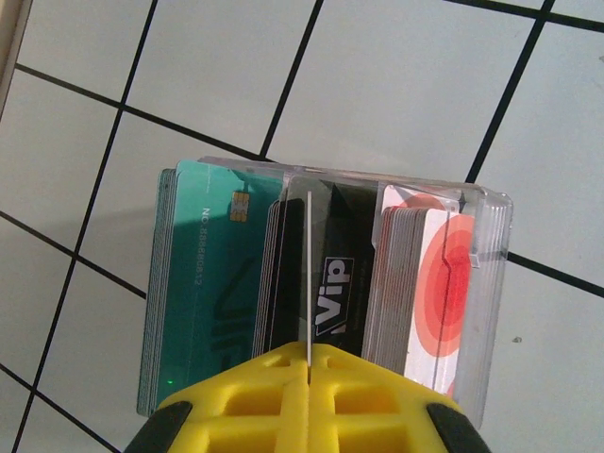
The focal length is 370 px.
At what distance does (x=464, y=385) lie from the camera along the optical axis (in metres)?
0.15

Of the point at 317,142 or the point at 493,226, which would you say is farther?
the point at 317,142

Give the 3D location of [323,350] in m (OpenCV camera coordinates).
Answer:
(0.005, 0.028, 0.086)

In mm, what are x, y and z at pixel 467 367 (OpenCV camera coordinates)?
(70, 58, 154)

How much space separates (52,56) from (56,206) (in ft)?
0.32

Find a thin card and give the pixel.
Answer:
(309, 274)

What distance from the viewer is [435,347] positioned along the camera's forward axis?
13.1 centimetres

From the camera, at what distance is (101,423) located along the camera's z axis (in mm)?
233

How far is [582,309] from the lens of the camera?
153 mm

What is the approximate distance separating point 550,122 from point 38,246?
0.30m

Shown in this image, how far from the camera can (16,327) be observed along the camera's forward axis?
0.26m

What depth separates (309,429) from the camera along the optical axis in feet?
0.19

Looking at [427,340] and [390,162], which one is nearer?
[427,340]

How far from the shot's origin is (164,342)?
0.405 feet

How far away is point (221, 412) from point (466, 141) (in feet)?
0.50

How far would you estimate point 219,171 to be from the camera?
0.13 m

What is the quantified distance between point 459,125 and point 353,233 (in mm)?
76

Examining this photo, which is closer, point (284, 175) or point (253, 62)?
point (284, 175)
